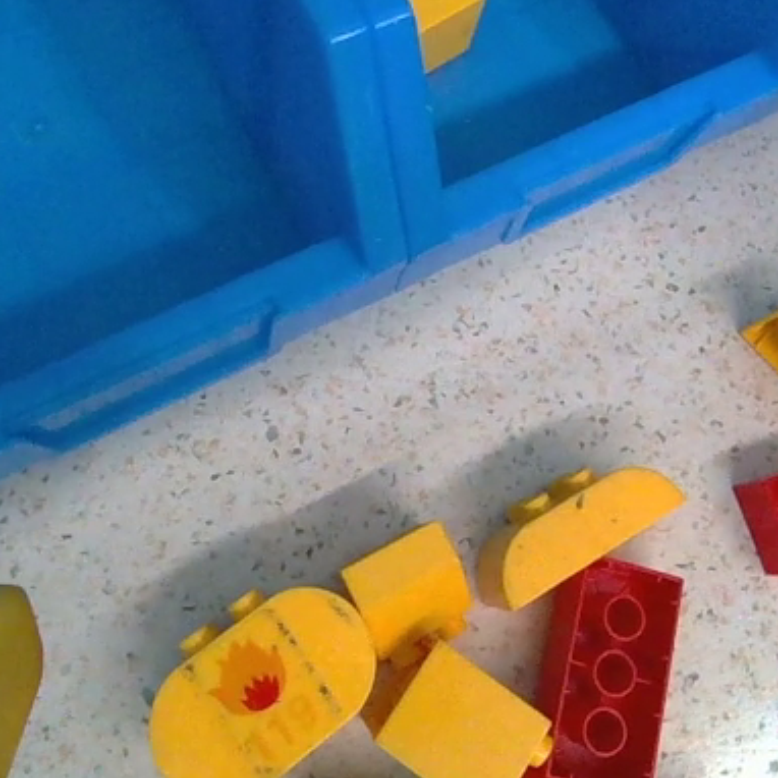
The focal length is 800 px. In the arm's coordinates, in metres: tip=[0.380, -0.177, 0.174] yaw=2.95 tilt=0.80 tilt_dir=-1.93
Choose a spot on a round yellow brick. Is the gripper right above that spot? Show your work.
Round yellow brick: at (261, 693)
Going straight down, the gripper lands at: (332, 612)
Gap right in the picture ≈ -0.017 m
Gap up in the picture ≈ -0.021 m
Picture right, in the arm's axes = (cos(yaw), sin(yaw)) = (cos(2.95), sin(2.95)) = (-0.982, 0.190)
Picture up, in the arm's axes = (-sin(yaw), cos(yaw)) = (-0.190, -0.982)
Move = gap right × picture right + gap up × picture up = -0.017 × (-0.982, 0.190) + (-0.021) × (-0.190, -0.982) = (0.021, 0.017) m
Target = tip + move = (0.380, -0.177) + (0.021, 0.017) = (0.401, -0.160) m
Distance to move = √(0.021² + 0.017²) = 0.027 m
Lined up (within 0.02 m)? 0.027 ≥ 0.02, so no
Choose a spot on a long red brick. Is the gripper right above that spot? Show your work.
Long red brick: at (612, 650)
Going straight down, the gripper lands at: (332, 612)
Gap right in the picture ≈ 0.083 m
Gap up in the picture ≈ -0.010 m
Picture right, in the arm's axes = (cos(yaw), sin(yaw)) = (cos(2.95), sin(2.95)) = (-0.982, 0.190)
Picture up, in the arm's axes = (-sin(yaw), cos(yaw)) = (-0.190, -0.982)
Move = gap right × picture right + gap up × picture up = 0.083 × (-0.982, 0.190) + (-0.010) × (-0.190, -0.982) = (-0.080, 0.026) m
Target = tip + move = (0.380, -0.177) + (-0.080, 0.026) = (0.300, -0.151) m
Distance to move = √((-0.080)² + 0.026²) = 0.084 m
Lined up (within 0.02 m)? 0.084 ≥ 0.02, so no
